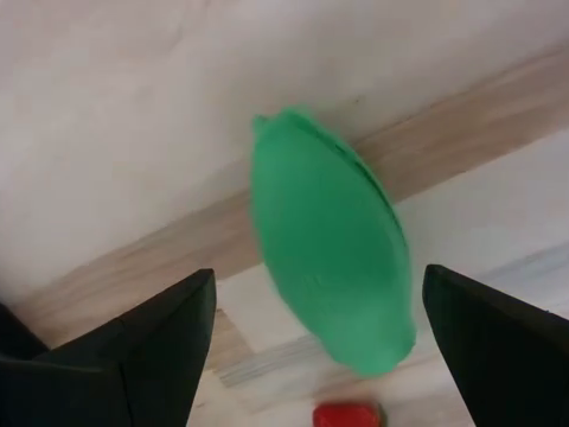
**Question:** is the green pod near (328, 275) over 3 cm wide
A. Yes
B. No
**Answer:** A

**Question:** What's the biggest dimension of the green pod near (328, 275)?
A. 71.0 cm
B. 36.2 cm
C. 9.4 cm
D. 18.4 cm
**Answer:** C

